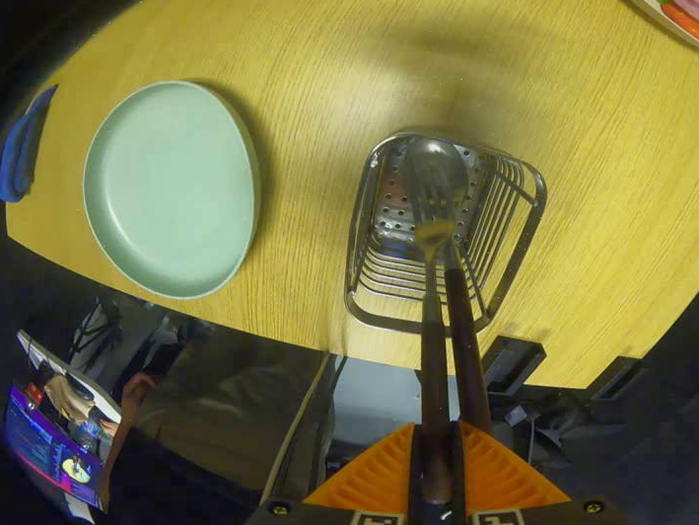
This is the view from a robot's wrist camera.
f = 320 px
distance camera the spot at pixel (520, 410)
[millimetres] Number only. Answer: 568
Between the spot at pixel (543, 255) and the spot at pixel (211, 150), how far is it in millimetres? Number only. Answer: 284
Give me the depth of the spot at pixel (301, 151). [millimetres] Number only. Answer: 225
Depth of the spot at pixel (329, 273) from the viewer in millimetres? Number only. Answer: 273
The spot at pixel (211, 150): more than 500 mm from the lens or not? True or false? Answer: false
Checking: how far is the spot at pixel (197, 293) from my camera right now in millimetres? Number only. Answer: 273
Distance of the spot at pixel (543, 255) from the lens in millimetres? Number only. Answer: 225
